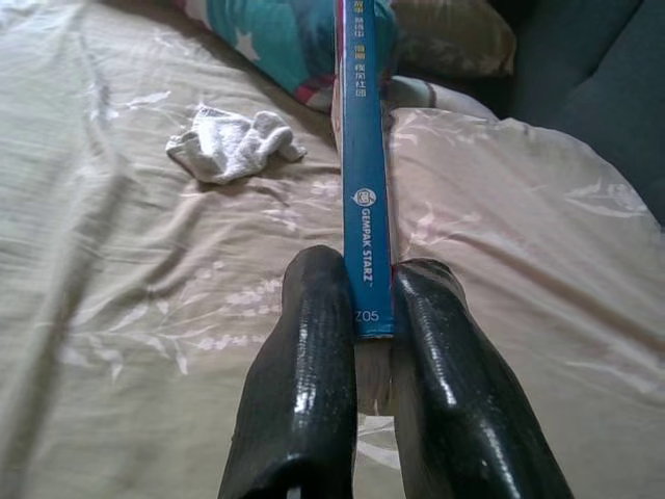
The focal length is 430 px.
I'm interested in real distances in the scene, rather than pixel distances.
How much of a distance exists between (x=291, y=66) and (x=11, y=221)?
1.477 ft

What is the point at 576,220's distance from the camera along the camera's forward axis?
1.732 feet

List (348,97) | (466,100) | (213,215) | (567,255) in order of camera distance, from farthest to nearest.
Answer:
(466,100) > (213,215) > (567,255) > (348,97)

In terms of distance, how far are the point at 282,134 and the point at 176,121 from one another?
0.159 meters

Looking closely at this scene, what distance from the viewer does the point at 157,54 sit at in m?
0.718

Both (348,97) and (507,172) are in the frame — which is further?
(507,172)

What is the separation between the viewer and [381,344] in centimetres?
8.6

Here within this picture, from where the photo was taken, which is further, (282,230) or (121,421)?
(282,230)

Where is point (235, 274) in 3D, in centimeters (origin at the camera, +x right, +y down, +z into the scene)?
(-11.4, 2.9, 47.7)

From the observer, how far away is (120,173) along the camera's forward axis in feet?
1.703

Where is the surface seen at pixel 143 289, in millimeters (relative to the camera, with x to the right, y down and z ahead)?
(-198, 41, 430)

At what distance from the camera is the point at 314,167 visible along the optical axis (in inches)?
25.36

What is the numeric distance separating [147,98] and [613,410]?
0.699 metres

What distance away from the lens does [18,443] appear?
31.3 cm

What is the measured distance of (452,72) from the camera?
0.921m

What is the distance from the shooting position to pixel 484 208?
507 mm

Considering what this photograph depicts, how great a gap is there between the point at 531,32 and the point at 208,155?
72.8 cm

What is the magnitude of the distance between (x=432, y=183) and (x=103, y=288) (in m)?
0.396

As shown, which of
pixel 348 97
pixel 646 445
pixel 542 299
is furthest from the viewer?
pixel 542 299

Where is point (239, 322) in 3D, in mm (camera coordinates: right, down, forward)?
(-101, 77, 438)

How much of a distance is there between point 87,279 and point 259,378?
0.425 metres

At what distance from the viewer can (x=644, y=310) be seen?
432 millimetres

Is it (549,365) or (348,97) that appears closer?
(348,97)
